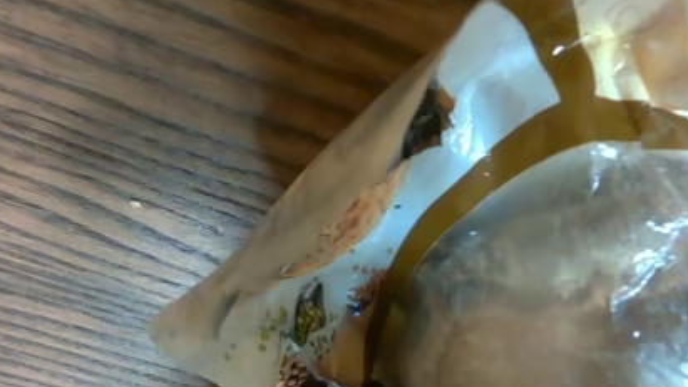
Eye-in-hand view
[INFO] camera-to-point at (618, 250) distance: 0.093 m
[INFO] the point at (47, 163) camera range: 0.091 m
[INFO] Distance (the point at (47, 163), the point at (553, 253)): 0.087 m
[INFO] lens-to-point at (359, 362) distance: 0.095 m
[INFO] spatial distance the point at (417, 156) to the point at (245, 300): 0.038 m
